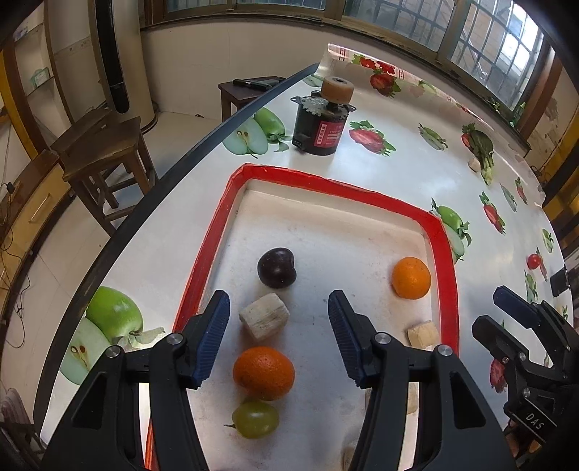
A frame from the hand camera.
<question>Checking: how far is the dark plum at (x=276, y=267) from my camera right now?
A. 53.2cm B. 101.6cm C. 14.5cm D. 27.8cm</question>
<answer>C.</answer>
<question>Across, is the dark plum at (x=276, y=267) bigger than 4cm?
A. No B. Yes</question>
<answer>A.</answer>
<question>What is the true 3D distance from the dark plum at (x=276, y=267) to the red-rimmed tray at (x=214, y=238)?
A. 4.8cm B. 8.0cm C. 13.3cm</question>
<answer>A.</answer>
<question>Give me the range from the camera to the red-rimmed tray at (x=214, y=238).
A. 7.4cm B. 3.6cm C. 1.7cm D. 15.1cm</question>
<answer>D.</answer>
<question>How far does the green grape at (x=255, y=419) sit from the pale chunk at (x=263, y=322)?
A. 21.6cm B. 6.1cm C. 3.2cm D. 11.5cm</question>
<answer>B.</answer>
